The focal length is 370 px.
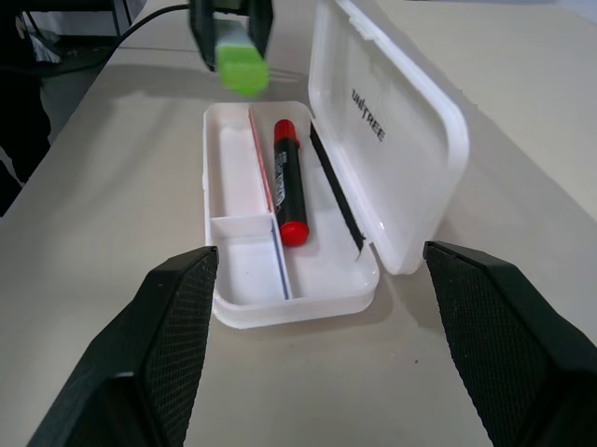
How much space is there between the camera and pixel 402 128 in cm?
16.7

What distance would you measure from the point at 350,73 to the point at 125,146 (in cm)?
17.3

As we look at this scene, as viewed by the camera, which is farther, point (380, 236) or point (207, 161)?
point (207, 161)

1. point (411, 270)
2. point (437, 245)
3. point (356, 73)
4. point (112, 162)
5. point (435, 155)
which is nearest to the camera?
point (437, 245)

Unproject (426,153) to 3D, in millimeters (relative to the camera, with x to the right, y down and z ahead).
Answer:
(53, -28, 147)

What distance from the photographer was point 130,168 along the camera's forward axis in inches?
10.18

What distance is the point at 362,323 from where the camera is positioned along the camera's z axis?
182 mm

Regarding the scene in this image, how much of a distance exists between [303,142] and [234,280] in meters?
0.139

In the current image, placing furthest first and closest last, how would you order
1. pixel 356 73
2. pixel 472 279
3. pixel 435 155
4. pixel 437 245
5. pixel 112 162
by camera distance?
pixel 112 162 > pixel 356 73 > pixel 435 155 > pixel 437 245 > pixel 472 279

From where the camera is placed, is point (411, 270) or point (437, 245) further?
point (411, 270)

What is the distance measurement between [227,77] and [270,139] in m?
0.070

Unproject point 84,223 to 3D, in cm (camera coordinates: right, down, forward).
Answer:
(-12.5, 0.1, 21.9)

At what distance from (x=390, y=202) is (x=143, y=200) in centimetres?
15.4

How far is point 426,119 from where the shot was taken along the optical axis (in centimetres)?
14.5

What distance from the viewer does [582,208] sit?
0.858 feet

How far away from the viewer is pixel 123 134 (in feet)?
0.943

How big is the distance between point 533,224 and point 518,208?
0.056 ft

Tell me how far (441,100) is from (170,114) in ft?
0.809

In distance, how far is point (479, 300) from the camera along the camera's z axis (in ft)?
0.244

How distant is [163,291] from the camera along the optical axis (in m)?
0.070

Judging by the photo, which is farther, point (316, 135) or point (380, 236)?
point (316, 135)

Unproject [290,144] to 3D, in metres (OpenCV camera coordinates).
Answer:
(-0.002, -0.055, 0.259)

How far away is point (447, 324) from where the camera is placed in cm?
8.9
